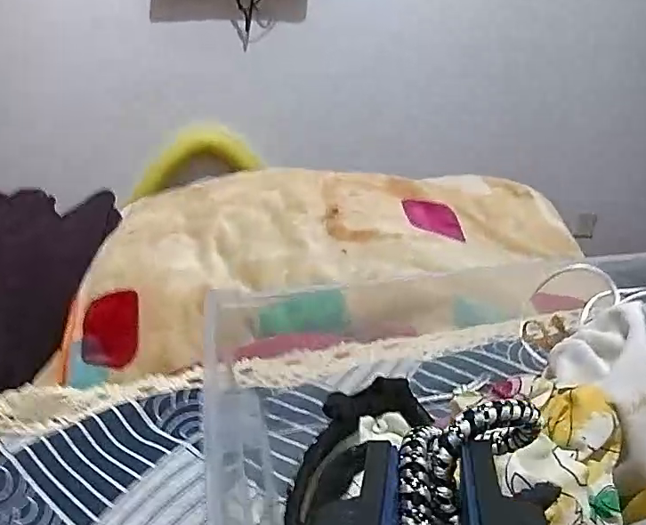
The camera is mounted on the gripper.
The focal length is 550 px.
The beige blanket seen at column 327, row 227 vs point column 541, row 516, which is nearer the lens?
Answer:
Point column 541, row 516.
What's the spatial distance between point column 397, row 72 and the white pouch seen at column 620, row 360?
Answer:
Approximately 141.2 centimeters.
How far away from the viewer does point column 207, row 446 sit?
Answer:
Approximately 16.2 centimeters.
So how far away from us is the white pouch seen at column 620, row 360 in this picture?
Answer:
Approximately 19.3 centimeters.
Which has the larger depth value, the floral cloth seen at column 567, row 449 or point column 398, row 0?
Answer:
Point column 398, row 0.
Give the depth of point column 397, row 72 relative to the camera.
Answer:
Approximately 147.9 centimeters.
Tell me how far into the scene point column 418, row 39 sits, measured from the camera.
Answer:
Approximately 144.7 centimeters.
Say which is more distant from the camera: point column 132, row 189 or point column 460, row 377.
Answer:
Point column 132, row 189.
